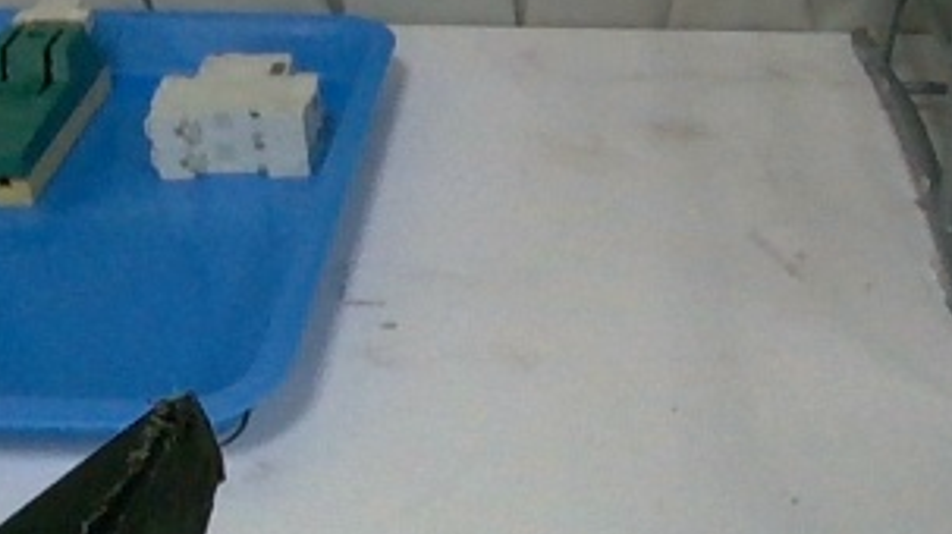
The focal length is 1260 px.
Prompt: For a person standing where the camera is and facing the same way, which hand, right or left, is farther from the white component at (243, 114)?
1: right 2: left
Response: 1: right

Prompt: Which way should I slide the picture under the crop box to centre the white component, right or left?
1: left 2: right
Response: 2: right

